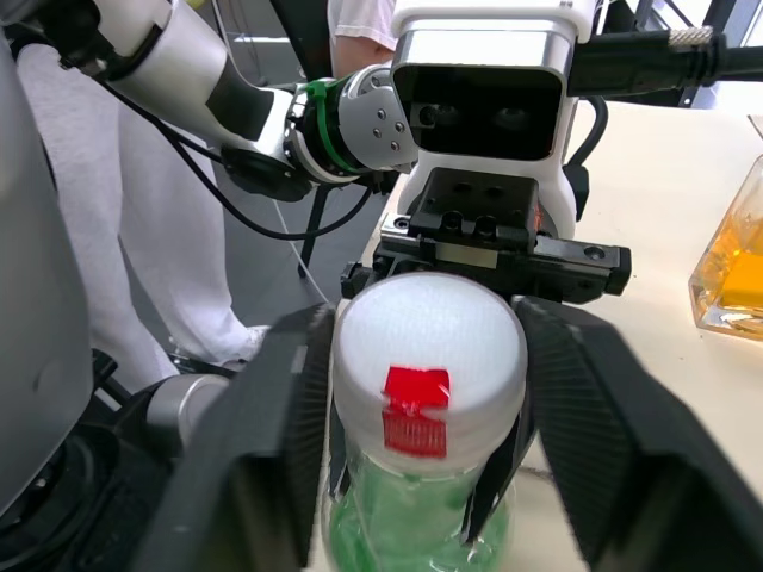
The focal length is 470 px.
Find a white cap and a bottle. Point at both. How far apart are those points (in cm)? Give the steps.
White cap: pixel (417, 330), depth ≈ 9.1 cm
Bottle: pixel (430, 352), depth ≈ 8.7 cm
Offset in the image plane ≈ 0.4 cm
Depth offset = 9.1 − 8.7 = 0.4 cm
Total distance = √(offset in the image plane² + depth offset²) = √(0.4² + 0.4²) = 0.6 cm
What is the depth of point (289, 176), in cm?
31.5
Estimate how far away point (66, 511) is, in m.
0.288
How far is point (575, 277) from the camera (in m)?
0.127
